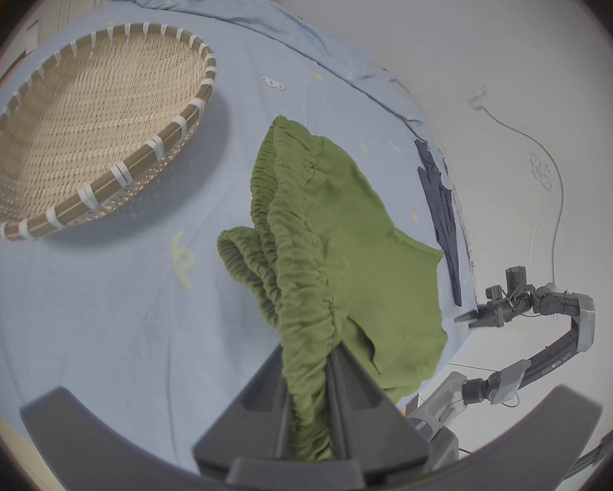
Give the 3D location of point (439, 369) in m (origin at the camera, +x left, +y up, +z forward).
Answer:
(-0.374, -0.349, 0.365)

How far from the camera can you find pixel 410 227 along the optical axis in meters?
0.406

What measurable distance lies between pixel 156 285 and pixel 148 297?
13 mm

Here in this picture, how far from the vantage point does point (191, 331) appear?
0.137 m

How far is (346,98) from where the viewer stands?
1.352 ft

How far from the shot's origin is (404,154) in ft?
1.724

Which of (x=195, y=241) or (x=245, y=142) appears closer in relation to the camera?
(x=195, y=241)

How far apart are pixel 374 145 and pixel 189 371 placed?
54.7 centimetres

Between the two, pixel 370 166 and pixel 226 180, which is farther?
pixel 370 166

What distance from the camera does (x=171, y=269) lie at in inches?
5.54

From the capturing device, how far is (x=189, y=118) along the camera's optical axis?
101 millimetres

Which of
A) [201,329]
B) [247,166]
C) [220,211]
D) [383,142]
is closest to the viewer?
[201,329]

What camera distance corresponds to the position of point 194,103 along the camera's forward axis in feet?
0.335

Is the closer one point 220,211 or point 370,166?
point 220,211

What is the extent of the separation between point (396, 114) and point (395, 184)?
47.7cm

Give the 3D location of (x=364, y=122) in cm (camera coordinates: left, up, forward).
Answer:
(-15.8, 33.8, 42.1)

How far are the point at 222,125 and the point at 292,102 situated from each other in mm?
160

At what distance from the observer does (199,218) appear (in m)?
0.164

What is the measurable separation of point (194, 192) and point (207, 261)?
0.243 ft

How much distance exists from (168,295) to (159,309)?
0.048ft

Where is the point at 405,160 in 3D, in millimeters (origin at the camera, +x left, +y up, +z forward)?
(-325, 282, 513)

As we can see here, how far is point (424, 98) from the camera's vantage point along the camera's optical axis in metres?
1.077

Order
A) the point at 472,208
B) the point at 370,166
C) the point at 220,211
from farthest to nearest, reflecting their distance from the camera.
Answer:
the point at 472,208, the point at 370,166, the point at 220,211
